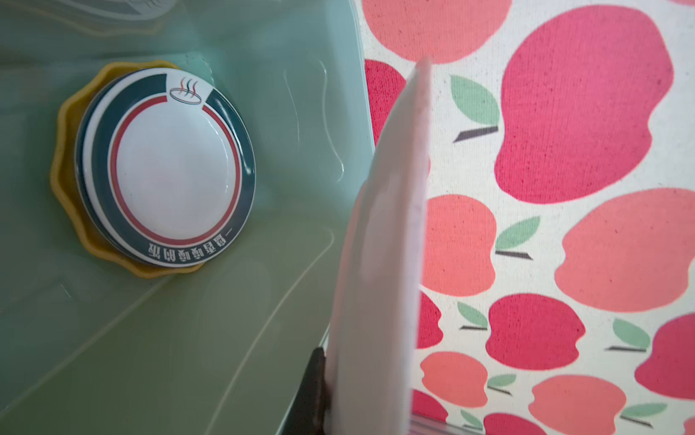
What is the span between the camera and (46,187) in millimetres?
205

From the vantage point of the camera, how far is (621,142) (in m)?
0.28

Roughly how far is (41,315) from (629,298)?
62.4 cm

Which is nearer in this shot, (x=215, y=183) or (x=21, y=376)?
(x=21, y=376)

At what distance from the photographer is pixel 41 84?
0.20m

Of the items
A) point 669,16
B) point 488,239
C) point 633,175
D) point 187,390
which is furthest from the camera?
point 488,239

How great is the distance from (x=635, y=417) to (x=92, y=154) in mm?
818

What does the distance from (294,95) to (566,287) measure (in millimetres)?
435

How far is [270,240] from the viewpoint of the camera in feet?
1.11

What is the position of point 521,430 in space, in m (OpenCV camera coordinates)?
(0.367, 0.419, 0.634)

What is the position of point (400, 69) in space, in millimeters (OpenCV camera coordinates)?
(56, -148, 295)

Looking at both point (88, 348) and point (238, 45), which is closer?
point (88, 348)

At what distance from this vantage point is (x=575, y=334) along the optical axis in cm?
44.7

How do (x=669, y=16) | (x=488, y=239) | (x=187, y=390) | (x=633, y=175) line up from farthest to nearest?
(x=488, y=239) → (x=633, y=175) → (x=669, y=16) → (x=187, y=390)

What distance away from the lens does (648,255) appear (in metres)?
0.34

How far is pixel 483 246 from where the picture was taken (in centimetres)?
40.2

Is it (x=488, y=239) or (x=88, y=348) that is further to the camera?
(x=488, y=239)

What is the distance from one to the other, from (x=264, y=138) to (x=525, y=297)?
43.4 centimetres

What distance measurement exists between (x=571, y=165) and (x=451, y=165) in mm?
120

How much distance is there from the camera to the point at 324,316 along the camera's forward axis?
0.779ft

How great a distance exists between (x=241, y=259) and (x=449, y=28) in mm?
306

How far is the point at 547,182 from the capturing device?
1.065 feet

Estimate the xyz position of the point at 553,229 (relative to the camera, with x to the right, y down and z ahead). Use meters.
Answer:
(0.254, 0.013, 0.359)
